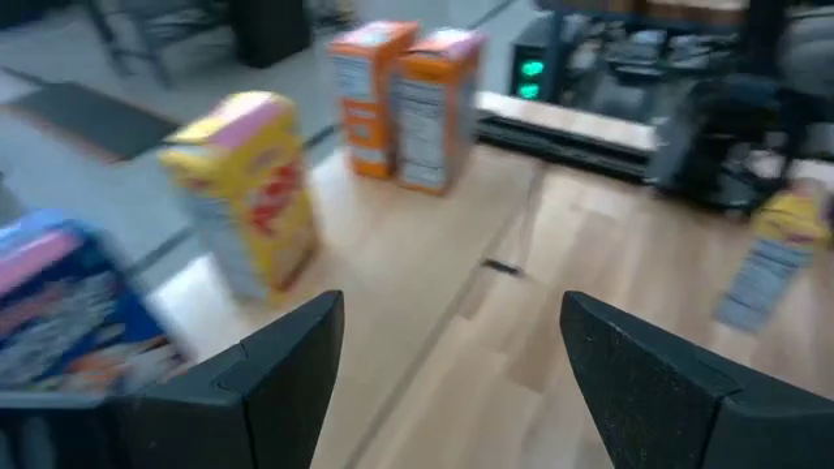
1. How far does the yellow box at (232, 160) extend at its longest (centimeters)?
Along its longest axis, the yellow box at (232, 160) measures 12.4 cm.
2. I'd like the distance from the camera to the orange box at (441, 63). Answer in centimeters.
Looking through the camera, the orange box at (441, 63) is about 29.8 cm away.
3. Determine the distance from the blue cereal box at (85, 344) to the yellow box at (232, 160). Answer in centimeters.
Straight-line distance, the blue cereal box at (85, 344) to the yellow box at (232, 160): 10.8 cm.
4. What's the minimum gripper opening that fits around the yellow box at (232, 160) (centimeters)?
Width-wise, the yellow box at (232, 160) comes in at 7.6 cm.
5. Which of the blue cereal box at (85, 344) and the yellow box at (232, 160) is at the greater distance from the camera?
Between the blue cereal box at (85, 344) and the yellow box at (232, 160), the more distant from the lens is the yellow box.
